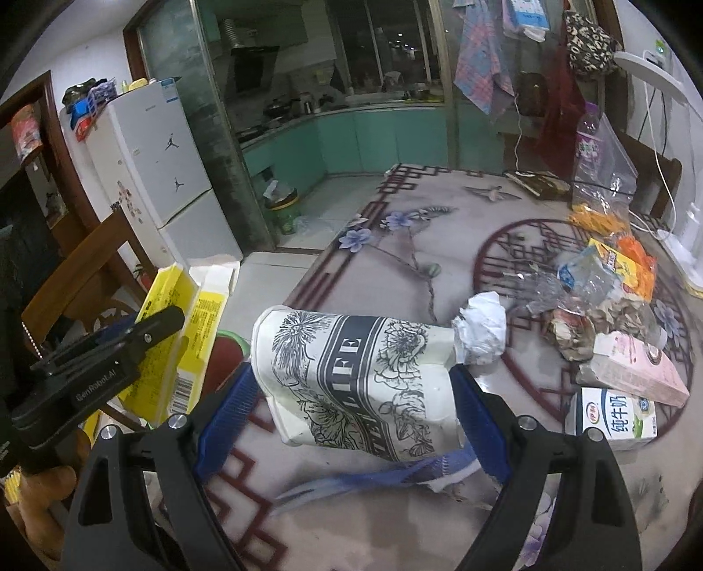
> What's the distance from my viewpoint to pixel (175,192) (inches)? Leave out the unit.
48.4
> How much further away from here is pixel (321,170) than pixel (203,92) (inches)? Leave out the unit.
62.4
> If I'm looking through this camera, how far away is pixel (423,429) (inches)? Leave out the unit.
3.7
> Is pixel (240,496) less than 3 inches away from where the picture was taken? Yes or no?
No.
